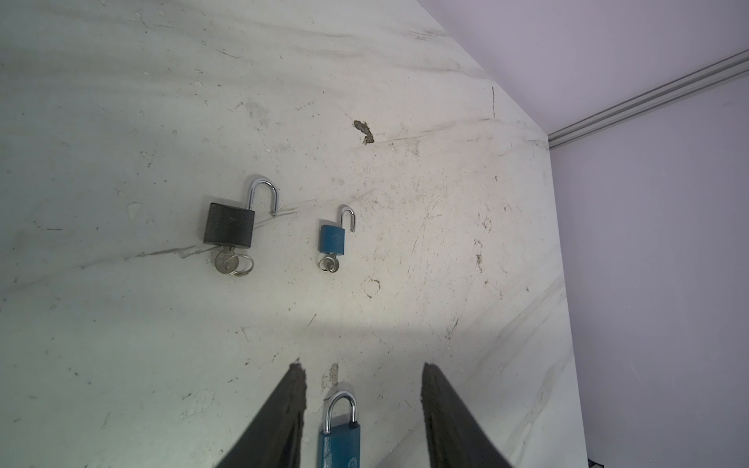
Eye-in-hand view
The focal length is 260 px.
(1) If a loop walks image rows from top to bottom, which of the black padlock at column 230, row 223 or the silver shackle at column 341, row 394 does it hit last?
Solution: the silver shackle
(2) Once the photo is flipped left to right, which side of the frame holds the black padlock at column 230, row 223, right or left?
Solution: right
